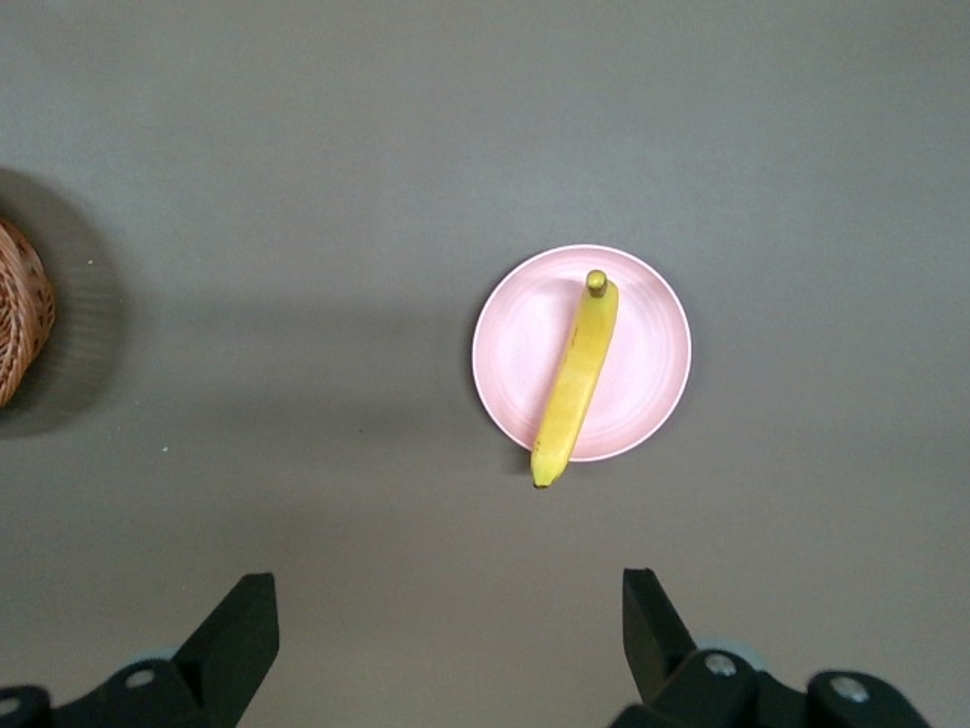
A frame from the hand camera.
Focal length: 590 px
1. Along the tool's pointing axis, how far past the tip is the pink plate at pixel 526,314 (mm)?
379mm
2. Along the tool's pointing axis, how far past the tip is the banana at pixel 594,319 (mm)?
354mm
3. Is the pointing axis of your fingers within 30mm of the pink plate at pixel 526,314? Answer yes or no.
No
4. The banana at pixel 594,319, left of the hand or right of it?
Right
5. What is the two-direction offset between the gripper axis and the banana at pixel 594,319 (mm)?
Right by 106mm / up by 60mm
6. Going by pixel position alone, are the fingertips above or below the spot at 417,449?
Below
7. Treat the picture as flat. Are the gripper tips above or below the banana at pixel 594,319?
Below
